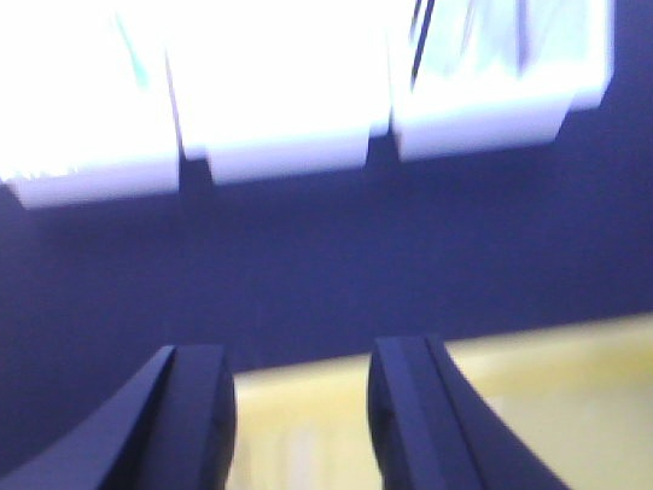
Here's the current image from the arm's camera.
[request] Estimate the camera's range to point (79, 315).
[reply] 41.4cm
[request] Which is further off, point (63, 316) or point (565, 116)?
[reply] point (565, 116)
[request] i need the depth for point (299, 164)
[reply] 48.5cm
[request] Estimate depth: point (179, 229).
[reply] 45.7cm
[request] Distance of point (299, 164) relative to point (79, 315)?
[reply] 20.5cm
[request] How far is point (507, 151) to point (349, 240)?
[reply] 15.7cm
